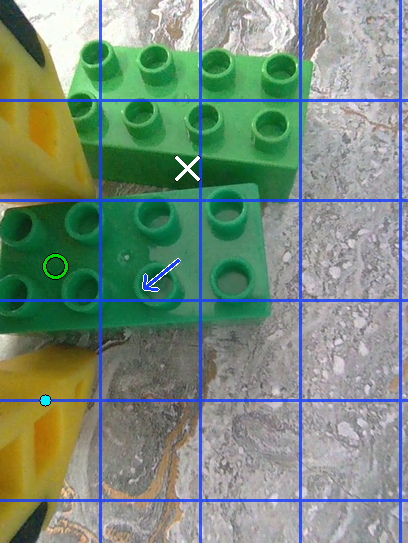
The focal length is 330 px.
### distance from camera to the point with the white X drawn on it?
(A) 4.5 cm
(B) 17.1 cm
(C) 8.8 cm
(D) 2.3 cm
C

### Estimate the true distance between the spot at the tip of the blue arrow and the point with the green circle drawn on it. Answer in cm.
2.3 cm.

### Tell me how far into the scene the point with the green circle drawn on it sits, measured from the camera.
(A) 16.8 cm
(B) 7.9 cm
B

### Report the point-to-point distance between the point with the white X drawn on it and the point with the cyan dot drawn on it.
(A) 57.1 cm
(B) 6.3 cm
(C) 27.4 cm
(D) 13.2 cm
B

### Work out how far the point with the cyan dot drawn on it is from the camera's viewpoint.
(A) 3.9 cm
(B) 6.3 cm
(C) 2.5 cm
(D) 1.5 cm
B

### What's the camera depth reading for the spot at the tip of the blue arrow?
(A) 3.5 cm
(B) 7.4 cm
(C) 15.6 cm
B

